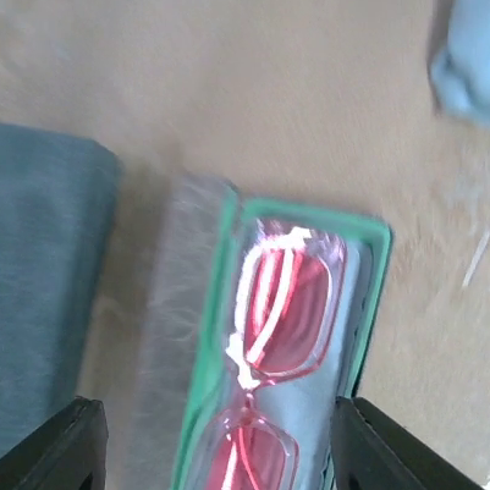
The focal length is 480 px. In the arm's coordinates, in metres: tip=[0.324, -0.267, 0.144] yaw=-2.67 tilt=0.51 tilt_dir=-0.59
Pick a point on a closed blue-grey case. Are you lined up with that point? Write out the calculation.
Closed blue-grey case: pixel (22, 290)
Spot straight below the gripper: (289, 332)
Offset right in the image ≈ -0.118 m
Offset up in the image ≈ 0.019 m
Image right, in the arm's axes = (cos(yaw), sin(yaw)) = (cos(-2.67), sin(-2.67)) = (-0.891, -0.454)
Image up, in the arm's axes = (-sin(yaw), cos(yaw)) = (0.454, -0.891)
Move = offset right * image right + offset up * image up = -0.118 * (-0.891, -0.454) + 0.019 * (0.454, -0.891) = (0.114, 0.037) m
Target = tip + move = (0.324, -0.267) + (0.114, 0.037) = (0.438, -0.230) m
Distance to move = sqrt(0.114^2 + 0.037^2) = 0.120 m
Lined up (within 0.02 m)? 0.120 >= 0.02, so no
